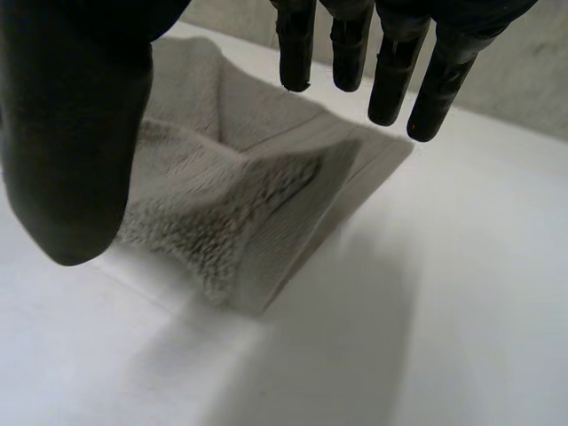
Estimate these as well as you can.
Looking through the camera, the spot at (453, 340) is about 19 centimetres away.
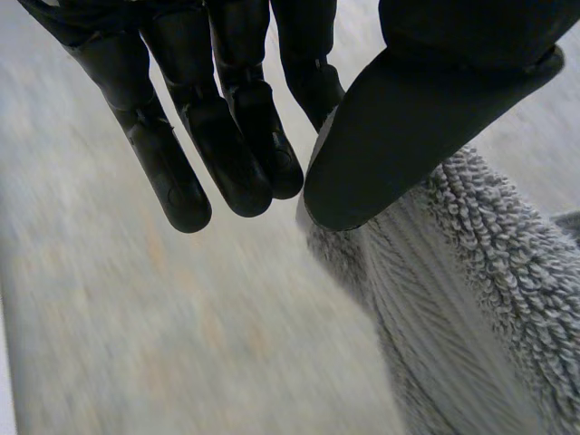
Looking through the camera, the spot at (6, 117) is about 62 centimetres away.
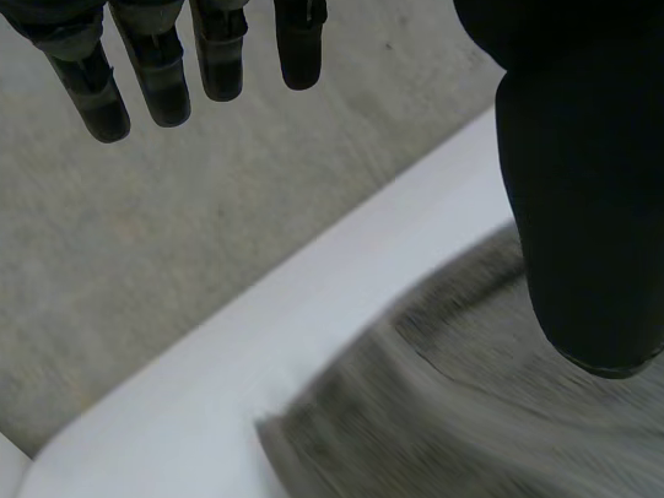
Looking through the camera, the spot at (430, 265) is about 41 centimetres away.
